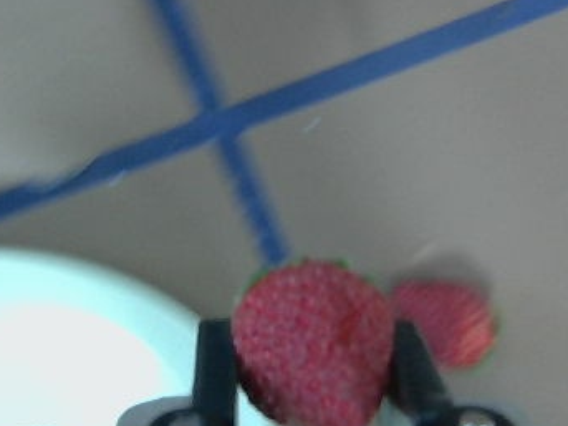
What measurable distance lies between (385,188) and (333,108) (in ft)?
0.114

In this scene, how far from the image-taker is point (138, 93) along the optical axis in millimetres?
239

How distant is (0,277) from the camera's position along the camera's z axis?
0.777 feet

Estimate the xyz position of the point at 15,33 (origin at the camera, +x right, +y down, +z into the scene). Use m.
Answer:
(-0.080, -0.053, 0.226)

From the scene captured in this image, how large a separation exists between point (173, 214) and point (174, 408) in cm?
14.2

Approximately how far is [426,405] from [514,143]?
0.534 ft

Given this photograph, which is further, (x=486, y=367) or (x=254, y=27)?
(x=486, y=367)

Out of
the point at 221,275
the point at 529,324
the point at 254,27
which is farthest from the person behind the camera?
the point at 529,324

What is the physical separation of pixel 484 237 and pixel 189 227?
105 millimetres

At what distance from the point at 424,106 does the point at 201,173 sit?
77mm

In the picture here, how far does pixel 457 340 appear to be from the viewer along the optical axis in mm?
265

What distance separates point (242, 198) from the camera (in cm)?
26.0

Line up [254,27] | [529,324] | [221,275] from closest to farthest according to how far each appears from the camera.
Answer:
[254,27], [221,275], [529,324]

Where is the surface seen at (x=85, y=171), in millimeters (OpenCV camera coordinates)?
(-64, -13, 247)

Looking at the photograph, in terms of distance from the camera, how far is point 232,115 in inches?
9.73

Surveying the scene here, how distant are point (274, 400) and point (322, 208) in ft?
0.435

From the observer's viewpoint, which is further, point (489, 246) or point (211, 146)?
point (489, 246)

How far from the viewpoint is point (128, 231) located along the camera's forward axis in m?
0.258

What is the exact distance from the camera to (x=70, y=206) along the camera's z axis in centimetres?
25.1

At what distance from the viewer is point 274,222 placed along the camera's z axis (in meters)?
0.265

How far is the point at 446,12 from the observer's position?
244mm

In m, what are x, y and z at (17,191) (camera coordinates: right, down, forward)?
(-0.086, -0.007, 0.246)

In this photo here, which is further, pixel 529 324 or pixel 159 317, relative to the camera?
pixel 529 324
